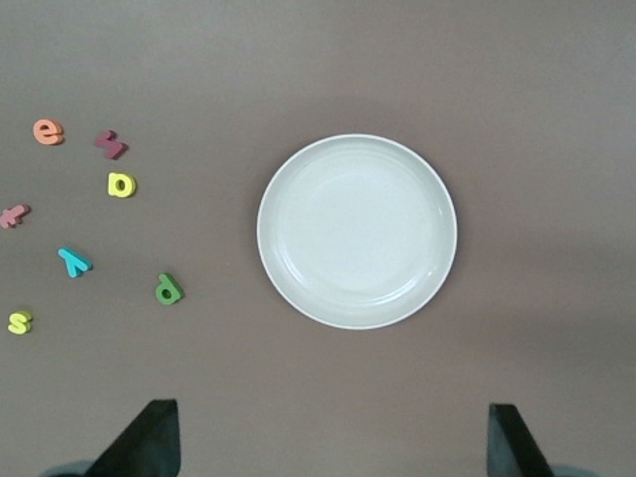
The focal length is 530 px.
Question: my fingertips and the plate located at (356, 214): how far apart?
a: 10.7 centimeters b: 20.2 centimeters c: 38.1 centimeters d: 5.7 centimeters
Answer: c

